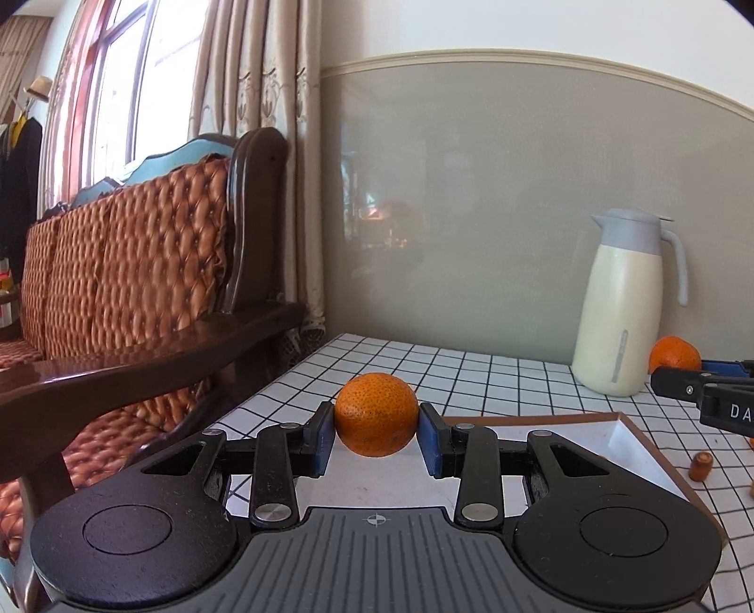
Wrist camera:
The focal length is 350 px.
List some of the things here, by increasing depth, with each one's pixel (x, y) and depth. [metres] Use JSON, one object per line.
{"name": "white tray", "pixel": [401, 479], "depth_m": 0.299}
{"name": "white thermos jug", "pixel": [618, 328], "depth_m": 0.408}
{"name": "beige curtain", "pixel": [258, 61], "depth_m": 0.558}
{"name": "brown leather sofa", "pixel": [147, 312], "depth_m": 0.596}

